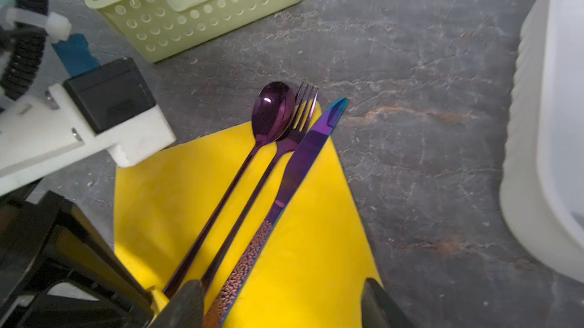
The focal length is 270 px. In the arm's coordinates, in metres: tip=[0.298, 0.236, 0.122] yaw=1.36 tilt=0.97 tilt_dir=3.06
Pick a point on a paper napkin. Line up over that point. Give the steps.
Paper napkin: at (311, 248)
Where the gripper would land: (307, 298)
Offset right in the picture ≈ 0.004 m
Offset up in the picture ≈ 0.032 m
Picture right, in the arm's axes = (cos(yaw), sin(yaw)) = (cos(1.36), sin(1.36)) = (0.209, 0.978)
Picture up, in the arm's axes = (-sin(yaw), cos(yaw)) = (-0.978, 0.209)
Move = offset right · picture right + offset up · picture up = 0.004 · (0.209, 0.978) + 0.032 · (-0.978, 0.209) = (-0.030, 0.011) m
Goal = tip + move = (0.298, 0.236) + (-0.030, 0.011) = (0.268, 0.247) m
Distance to move = √((-0.030)² + 0.011²) = 0.032 m
Lined up to begin with (within 0.02 m)? 0.032 ≥ 0.02, so no
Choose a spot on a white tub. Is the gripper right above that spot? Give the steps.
White tub: at (528, 165)
Where the gripper would land: (307, 298)
Offset right in the picture ≈ 0.134 m
Offset up in the picture ≈ 0.062 m
Picture right, in the arm's axes = (cos(yaw), sin(yaw)) = (cos(1.36), sin(1.36)) = (0.209, 0.978)
Picture up, in the arm's axes = (-sin(yaw), cos(yaw)) = (-0.978, 0.209)
Move = offset right · picture right + offset up · picture up = 0.134 · (0.209, 0.978) + 0.062 · (-0.978, 0.209) = (-0.033, 0.144) m
Goal = tip + move = (0.298, 0.236) + (-0.033, 0.144) = (0.265, 0.380) m
Distance to move = √((-0.033)² + 0.144²) = 0.148 m
Lined up (within 0.02 m)? 0.148 ≥ 0.02, so no
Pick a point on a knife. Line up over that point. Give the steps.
Knife: at (303, 157)
Where the gripper would land: (307, 298)
Offset right in the picture ≈ 0.002 m
Offset up in the picture ≈ 0.101 m
Picture right, in the arm's axes = (cos(yaw), sin(yaw)) = (cos(1.36), sin(1.36)) = (0.209, 0.978)
Picture up, in the arm's axes = (-sin(yaw), cos(yaw)) = (-0.978, 0.209)
Move = offset right · picture right + offset up · picture up = 0.002 · (0.209, 0.978) + 0.101 · (-0.978, 0.209) = (-0.098, 0.023) m
Goal = tip + move = (0.298, 0.236) + (-0.098, 0.023) = (0.200, 0.259) m
Distance to move = √((-0.098)² + 0.023²) = 0.101 m
Lined up to begin with (within 0.02 m)? 0.101 ≥ 0.02, so no
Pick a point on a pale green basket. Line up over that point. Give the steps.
Pale green basket: at (195, 20)
Where the gripper would land: (307, 298)
Offset right in the picture ≈ -0.102 m
Offset up in the picture ≈ 0.242 m
Picture right, in the arm's axes = (cos(yaw), sin(yaw)) = (cos(1.36), sin(1.36)) = (0.209, 0.978)
Picture up, in the arm's axes = (-sin(yaw), cos(yaw)) = (-0.978, 0.209)
Move = offset right · picture right + offset up · picture up = -0.102 · (0.209, 0.978) + 0.242 · (-0.978, 0.209) = (-0.258, -0.049) m
Goal = tip + move = (0.298, 0.236) + (-0.258, -0.049) = (0.040, 0.187) m
Distance to move = √((-0.258)² + (-0.049)²) = 0.263 m
Lined up to begin with (within 0.02 m)? 0.263 ≥ 0.02, so no
